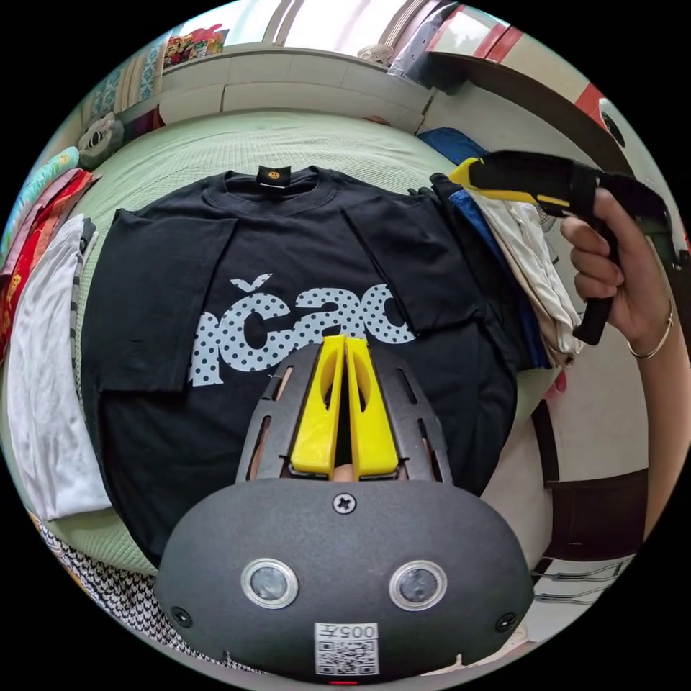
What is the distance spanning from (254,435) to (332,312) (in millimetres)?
136

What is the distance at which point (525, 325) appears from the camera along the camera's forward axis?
0.669 feet

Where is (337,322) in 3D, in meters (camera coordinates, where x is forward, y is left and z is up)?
(0.183, 0.010, 0.025)

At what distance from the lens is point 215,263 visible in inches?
6.46

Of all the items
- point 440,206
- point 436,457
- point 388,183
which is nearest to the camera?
point 436,457

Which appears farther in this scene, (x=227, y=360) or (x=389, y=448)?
(x=227, y=360)

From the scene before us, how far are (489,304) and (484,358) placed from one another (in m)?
0.077

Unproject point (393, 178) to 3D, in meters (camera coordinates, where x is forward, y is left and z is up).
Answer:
(0.325, -0.092, 0.353)

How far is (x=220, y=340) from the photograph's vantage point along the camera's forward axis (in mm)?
148

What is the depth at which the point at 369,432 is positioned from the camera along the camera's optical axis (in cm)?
7.2

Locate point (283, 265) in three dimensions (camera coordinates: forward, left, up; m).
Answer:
(0.186, 0.065, 0.084)

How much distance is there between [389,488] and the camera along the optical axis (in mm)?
50

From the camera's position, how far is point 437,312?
0.214 m

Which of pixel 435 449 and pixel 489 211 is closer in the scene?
pixel 435 449

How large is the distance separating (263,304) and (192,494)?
0.569 ft

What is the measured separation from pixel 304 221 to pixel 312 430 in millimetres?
236

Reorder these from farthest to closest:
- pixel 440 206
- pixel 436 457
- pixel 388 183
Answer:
pixel 388 183, pixel 440 206, pixel 436 457

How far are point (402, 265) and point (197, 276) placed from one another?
8.79 inches

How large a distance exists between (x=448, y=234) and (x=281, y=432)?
0.336 m

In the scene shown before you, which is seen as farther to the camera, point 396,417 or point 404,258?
point 404,258

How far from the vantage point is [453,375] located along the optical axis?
19.0 cm

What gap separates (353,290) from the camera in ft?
0.652

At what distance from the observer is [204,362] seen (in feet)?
0.457
